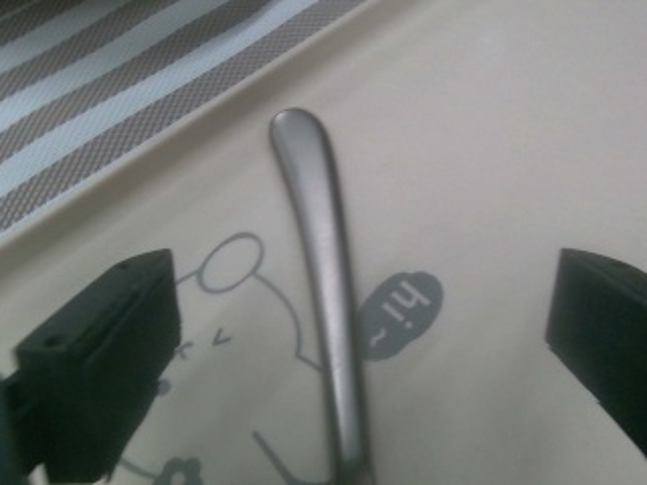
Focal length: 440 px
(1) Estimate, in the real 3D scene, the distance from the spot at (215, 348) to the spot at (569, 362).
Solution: 87mm
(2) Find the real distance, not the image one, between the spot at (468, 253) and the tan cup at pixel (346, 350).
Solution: I can't see the tan cup here.
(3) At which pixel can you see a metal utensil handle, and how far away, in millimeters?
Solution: (322, 253), 133mm
